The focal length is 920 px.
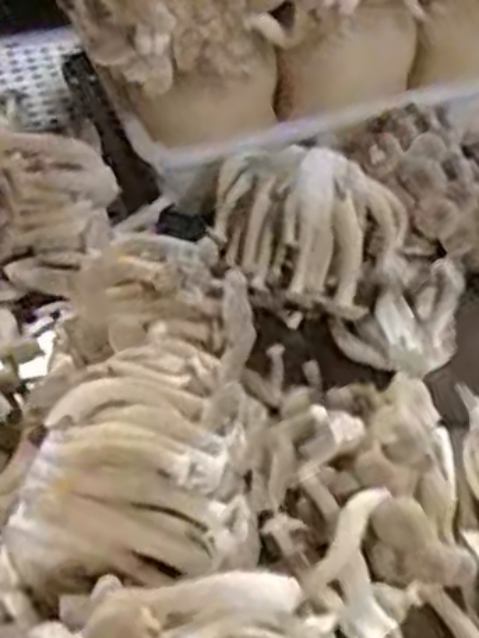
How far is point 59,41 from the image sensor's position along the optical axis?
115.6 centimetres

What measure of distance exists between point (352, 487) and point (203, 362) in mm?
125

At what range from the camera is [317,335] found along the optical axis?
0.791m

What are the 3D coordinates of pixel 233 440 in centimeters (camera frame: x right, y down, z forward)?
(-0.3, 6.1, 47.8)

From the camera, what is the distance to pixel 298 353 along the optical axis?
2.591 ft

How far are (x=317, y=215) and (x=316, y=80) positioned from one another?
0.178 metres

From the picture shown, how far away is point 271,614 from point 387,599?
188 mm

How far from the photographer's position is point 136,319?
24.25 inches

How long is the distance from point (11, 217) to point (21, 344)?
0.120m

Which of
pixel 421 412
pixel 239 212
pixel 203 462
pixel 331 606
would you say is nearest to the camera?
pixel 203 462

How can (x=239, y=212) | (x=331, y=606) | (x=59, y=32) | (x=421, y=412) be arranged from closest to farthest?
(x=331, y=606) → (x=421, y=412) → (x=239, y=212) → (x=59, y=32)

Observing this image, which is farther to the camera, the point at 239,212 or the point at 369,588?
the point at 239,212

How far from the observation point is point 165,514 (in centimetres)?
46.5

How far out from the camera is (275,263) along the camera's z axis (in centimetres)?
74.4

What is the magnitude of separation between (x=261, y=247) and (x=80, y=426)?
300 mm

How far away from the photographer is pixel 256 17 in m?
0.741

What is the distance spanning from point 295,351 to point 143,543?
13.80 inches

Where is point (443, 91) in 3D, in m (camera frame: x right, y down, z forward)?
(0.200, -0.223, 0.886)

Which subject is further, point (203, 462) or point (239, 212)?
point (239, 212)

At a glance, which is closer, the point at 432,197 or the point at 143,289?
the point at 143,289

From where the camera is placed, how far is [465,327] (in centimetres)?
87.8

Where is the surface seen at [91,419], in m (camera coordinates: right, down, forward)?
(-0.076, 0.051, 0.482)

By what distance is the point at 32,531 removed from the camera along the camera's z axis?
482 millimetres
